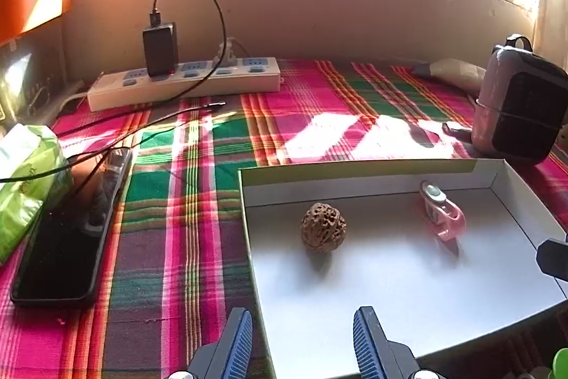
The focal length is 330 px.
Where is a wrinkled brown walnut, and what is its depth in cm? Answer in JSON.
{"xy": [324, 227], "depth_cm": 20.4}
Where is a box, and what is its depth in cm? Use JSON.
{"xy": [439, 297], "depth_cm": 19.9}
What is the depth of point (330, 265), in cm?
21.0
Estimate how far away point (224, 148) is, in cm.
29.3
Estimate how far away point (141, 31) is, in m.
0.418
